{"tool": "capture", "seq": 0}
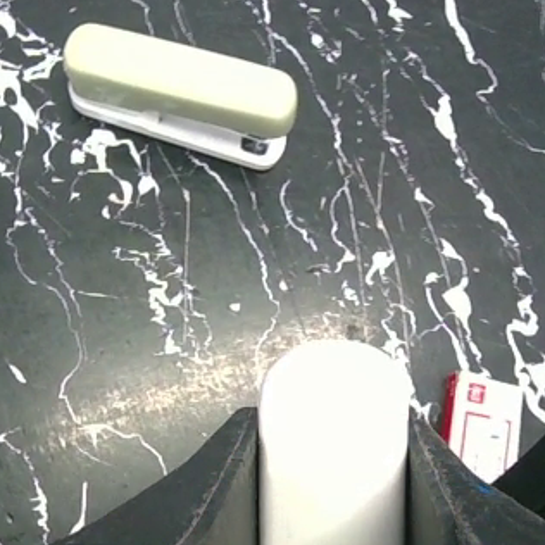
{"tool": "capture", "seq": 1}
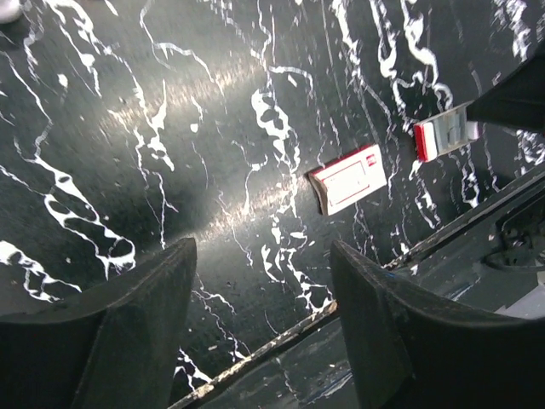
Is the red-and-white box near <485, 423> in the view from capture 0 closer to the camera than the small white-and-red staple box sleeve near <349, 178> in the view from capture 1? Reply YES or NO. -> NO
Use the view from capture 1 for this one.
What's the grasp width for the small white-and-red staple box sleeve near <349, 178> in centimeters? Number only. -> 4.2
